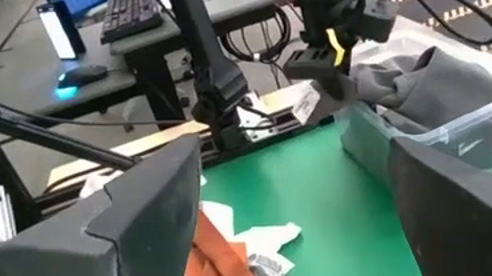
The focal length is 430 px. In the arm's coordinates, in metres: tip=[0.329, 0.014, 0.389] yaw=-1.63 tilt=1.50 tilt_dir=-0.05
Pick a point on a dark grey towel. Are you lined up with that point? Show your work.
Dark grey towel: at (427, 87)
Where the gripper would land if lowered vertically: below the picture
Gap right in the picture: about 0.149 m
Gap up in the picture: about 0.370 m
Picture right, in the arm's axes = (cos(yaw), sin(yaw)) = (cos(-1.63), sin(-1.63)) = (-0.059, -0.998)
Picture up, in the arm's axes = (-sin(yaw), cos(yaw)) = (0.998, -0.059)
Move = gap right * picture right + gap up * picture up = 0.149 * (-0.059, -0.998) + 0.370 * (0.998, -0.059) = (0.360, -0.171) m
Goal = tip + move = (0.329, 0.014) + (0.360, -0.171) = (0.689, -0.157) m
Distance to move = sqrt(0.360^2 + (-0.171)^2) = 0.399 m
Lined up (within 0.02 m)? 0.399 >= 0.02, so no
